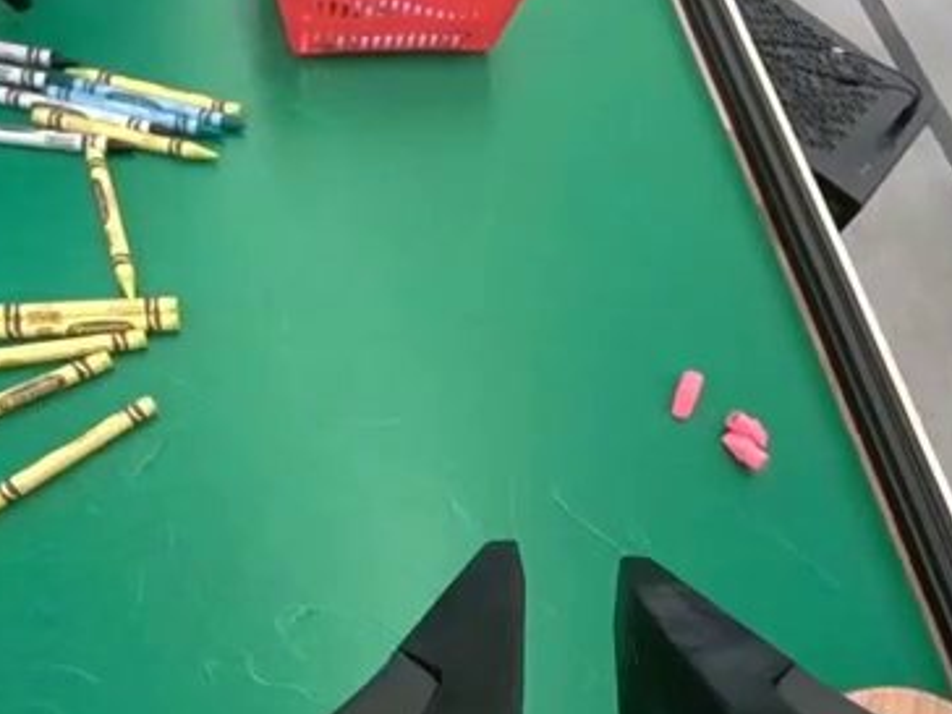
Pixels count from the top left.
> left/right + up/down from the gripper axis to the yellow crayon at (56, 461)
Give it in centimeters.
You'd move 20.1 centimeters to the left and 8.4 centimeters down.
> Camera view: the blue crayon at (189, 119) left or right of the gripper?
Left, no doubt.
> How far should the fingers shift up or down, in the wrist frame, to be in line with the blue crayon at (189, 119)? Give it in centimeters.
Offset is 5.3 centimeters up.
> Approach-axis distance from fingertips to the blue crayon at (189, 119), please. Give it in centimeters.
Something like 38.7 centimeters.
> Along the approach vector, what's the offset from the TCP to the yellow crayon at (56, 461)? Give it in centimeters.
23.9 centimeters ahead.
